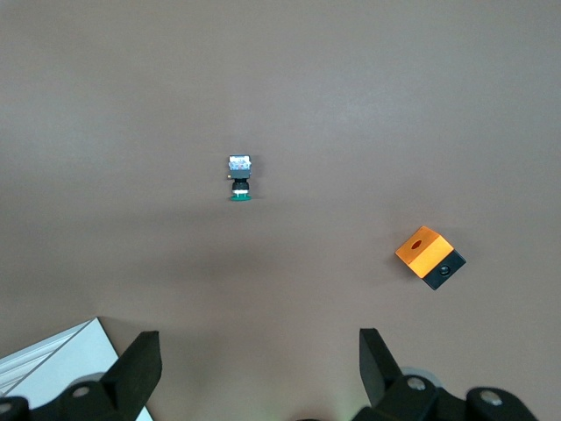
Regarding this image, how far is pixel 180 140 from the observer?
60.6cm

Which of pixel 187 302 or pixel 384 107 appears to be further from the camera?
pixel 187 302

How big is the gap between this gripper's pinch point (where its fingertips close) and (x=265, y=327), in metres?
0.531

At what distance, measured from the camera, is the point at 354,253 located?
63.4cm

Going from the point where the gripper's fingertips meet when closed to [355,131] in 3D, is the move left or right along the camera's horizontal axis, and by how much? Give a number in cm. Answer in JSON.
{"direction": "right", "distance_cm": 13.8}

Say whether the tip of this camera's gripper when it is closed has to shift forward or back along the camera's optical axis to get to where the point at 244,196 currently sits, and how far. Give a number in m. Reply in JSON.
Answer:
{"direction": "forward", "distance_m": 0.434}

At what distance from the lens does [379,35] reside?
1.841ft

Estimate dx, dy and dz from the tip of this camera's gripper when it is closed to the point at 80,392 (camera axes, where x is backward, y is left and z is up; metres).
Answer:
(0.061, 0.051, 0.005)

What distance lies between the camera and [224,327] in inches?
26.36

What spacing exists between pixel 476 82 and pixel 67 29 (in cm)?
70.5

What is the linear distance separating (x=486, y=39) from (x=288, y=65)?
12.96 inches

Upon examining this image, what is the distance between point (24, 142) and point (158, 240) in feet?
0.987

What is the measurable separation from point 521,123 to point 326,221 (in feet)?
1.235

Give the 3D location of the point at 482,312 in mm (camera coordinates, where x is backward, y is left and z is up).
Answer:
(-646, -384, -194)

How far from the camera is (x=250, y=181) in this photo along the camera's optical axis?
61.5cm

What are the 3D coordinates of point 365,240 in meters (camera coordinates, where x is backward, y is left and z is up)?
(-0.628, -0.154, -0.053)

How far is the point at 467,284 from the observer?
63.7 centimetres

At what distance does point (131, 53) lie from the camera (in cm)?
58.1

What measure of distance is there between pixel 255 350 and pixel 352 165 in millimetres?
409

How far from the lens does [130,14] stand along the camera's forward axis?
0.569m

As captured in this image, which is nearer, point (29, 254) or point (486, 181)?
point (486, 181)

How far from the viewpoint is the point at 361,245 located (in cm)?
63.0

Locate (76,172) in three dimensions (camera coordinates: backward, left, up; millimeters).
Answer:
(-623, 381, 73)

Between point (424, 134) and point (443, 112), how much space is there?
4.7 cm
